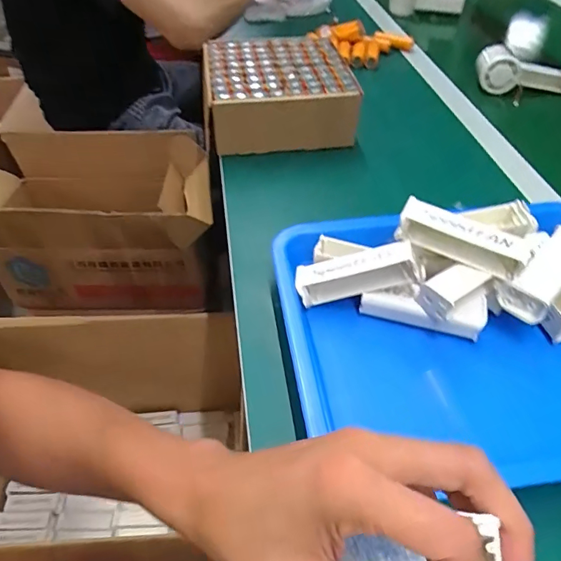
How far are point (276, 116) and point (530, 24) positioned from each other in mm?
2235

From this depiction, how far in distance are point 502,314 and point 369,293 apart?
123 millimetres

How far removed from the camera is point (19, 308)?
0.94 m

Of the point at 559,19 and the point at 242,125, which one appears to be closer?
the point at 242,125

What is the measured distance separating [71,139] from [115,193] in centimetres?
14.7

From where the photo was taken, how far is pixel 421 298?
38.0 centimetres

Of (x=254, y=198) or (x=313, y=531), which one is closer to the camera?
(x=313, y=531)

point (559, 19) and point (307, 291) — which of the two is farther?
point (559, 19)

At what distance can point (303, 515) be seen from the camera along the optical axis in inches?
7.41

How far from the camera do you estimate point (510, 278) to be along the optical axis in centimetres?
36.5

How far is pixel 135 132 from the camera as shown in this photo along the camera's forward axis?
870 mm

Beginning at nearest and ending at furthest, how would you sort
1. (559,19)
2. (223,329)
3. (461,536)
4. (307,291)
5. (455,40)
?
(461,536), (307,291), (223,329), (455,40), (559,19)

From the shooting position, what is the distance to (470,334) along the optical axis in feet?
1.24

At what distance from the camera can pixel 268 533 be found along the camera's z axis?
0.631ft

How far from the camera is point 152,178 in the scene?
978 mm

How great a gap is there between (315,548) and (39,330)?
77.3 cm

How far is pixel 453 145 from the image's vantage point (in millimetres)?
651

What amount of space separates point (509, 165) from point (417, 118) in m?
0.14

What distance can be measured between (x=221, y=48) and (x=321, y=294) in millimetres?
448

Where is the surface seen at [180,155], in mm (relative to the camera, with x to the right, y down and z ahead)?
(-194, -243, 888)

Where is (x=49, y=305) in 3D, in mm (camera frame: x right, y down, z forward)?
(-468, 50, 920)

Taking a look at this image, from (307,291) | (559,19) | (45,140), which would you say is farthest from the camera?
(559,19)

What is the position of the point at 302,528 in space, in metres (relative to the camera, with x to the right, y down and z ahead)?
(0.009, 0.103, 0.188)
